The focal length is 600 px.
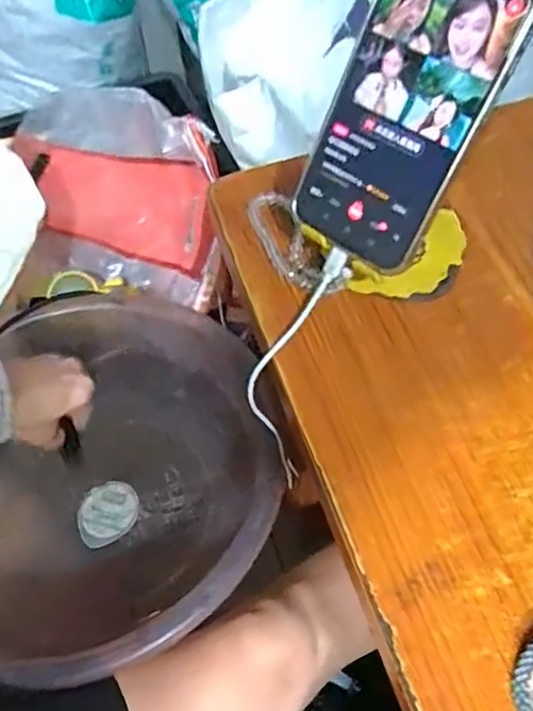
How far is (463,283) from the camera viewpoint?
389 millimetres

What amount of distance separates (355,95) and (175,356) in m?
0.365

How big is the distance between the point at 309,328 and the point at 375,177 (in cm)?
9.0

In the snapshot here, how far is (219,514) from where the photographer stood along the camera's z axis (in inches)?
22.64

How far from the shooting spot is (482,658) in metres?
0.264

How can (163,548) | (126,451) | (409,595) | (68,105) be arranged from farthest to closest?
1. (68,105)
2. (126,451)
3. (163,548)
4. (409,595)

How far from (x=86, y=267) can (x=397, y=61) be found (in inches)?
22.58

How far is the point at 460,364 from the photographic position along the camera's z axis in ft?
1.166

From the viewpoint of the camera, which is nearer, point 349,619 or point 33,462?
point 349,619

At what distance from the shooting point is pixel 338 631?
18.82 inches

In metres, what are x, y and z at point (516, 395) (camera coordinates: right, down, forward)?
(0.143, 0.024, 0.343)

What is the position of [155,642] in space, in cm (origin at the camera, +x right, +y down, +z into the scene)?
(-7.9, 20.4, 40.6)

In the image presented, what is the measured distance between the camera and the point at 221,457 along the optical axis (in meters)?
0.604

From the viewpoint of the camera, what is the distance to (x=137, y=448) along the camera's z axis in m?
0.632

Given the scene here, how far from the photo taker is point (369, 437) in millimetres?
328

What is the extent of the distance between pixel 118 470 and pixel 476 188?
0.424 m

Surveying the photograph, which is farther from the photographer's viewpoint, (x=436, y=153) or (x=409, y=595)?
(x=436, y=153)

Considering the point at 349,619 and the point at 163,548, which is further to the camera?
the point at 163,548

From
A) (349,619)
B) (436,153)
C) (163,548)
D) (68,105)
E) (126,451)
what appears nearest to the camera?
(436,153)

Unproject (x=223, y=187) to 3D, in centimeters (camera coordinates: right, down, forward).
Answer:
(-3.0, -11.5, 43.8)

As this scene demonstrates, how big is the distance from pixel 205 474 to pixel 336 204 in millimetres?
331

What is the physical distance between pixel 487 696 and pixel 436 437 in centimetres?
13.1

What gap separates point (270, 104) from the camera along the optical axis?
512mm
